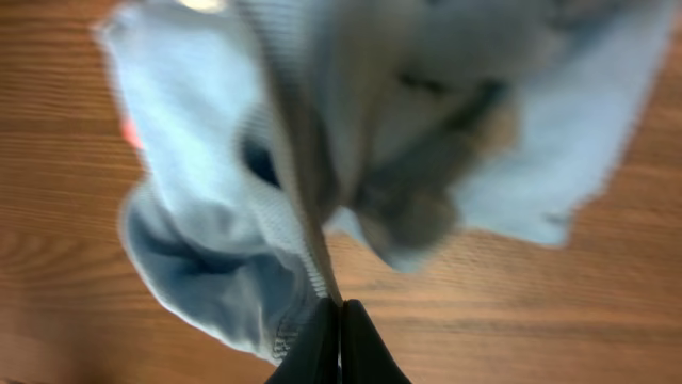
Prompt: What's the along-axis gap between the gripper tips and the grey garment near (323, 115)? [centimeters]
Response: 8cm.

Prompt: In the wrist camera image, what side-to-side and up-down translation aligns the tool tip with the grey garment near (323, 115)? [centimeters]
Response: 1cm left; 4cm up.

